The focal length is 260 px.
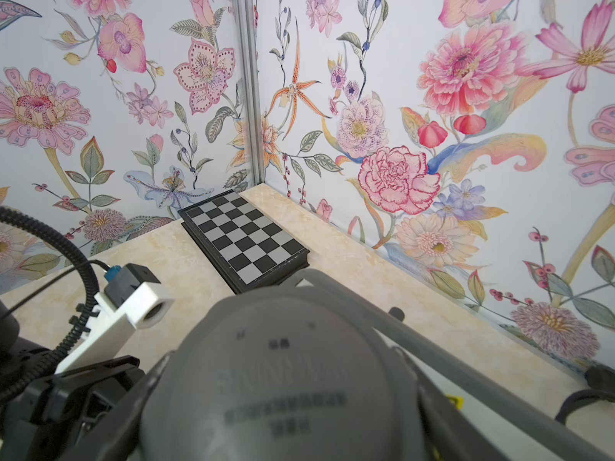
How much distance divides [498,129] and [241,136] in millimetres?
600

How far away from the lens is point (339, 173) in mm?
603

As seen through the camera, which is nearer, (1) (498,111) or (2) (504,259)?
(1) (498,111)

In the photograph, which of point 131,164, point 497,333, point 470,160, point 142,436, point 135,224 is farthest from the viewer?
point 135,224

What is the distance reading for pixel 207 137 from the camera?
26.46 inches

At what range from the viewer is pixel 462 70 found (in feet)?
1.24

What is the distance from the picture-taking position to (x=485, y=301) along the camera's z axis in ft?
1.60

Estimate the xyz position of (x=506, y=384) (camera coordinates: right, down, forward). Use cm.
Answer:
(28.1, 20.6, 41.2)

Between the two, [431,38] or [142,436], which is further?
[431,38]

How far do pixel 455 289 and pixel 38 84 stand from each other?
0.85m

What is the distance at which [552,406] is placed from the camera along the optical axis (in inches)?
15.65

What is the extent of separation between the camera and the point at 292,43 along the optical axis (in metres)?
0.56

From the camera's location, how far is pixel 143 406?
0.07 m

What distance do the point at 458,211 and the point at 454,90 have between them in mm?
176

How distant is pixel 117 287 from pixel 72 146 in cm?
48.3

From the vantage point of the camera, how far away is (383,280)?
54.0cm

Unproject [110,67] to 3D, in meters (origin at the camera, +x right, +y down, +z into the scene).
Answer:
(-0.399, -0.308, 0.469)
